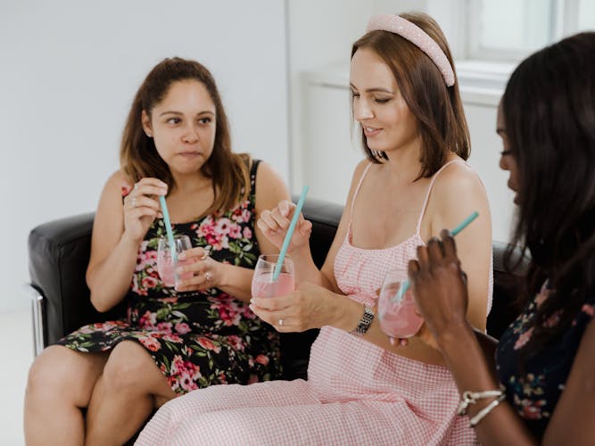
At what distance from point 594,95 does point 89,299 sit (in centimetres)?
162

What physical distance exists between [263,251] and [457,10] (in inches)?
86.1

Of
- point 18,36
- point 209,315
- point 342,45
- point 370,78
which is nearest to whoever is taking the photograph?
point 370,78

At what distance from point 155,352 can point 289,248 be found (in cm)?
40

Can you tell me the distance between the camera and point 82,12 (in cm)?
383

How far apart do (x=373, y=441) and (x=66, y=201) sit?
101 inches

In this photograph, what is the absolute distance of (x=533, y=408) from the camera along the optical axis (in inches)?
53.3

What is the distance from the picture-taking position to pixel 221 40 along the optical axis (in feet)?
13.7

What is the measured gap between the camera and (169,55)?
4.09 m

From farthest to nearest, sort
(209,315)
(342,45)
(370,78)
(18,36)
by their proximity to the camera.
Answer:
(342,45) → (18,36) → (209,315) → (370,78)

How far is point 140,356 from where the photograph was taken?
2093mm

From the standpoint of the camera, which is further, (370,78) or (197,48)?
(197,48)

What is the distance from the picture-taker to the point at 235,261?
234cm

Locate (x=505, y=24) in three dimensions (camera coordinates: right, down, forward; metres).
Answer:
(0.93, -0.89, 4.08)

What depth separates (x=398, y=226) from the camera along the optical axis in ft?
6.36

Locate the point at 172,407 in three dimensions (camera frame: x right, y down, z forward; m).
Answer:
(-0.25, 0.37, 1.85)

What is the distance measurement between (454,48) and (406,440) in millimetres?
2762

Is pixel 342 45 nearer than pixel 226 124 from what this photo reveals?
No

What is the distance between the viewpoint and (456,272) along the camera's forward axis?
137 centimetres

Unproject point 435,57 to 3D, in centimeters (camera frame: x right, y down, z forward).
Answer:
(29, -34, 190)

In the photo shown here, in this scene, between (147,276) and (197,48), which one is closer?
(147,276)

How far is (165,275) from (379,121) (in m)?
0.63

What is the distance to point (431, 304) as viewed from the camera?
1.39 m
